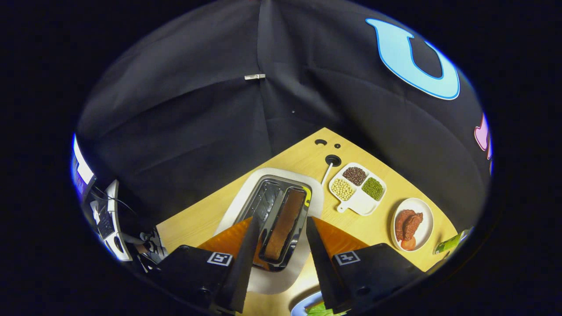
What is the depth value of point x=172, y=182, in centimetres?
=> Somewhere near 61.9 centimetres.
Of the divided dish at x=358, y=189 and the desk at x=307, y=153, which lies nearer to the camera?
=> The divided dish is closest.
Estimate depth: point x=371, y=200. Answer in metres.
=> Maybe 0.335 metres.
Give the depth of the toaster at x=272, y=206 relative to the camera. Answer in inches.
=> The depth is 7.5 inches.
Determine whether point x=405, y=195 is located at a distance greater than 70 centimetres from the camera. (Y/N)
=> N.
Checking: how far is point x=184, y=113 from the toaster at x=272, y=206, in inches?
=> Somewhere around 24.5 inches.
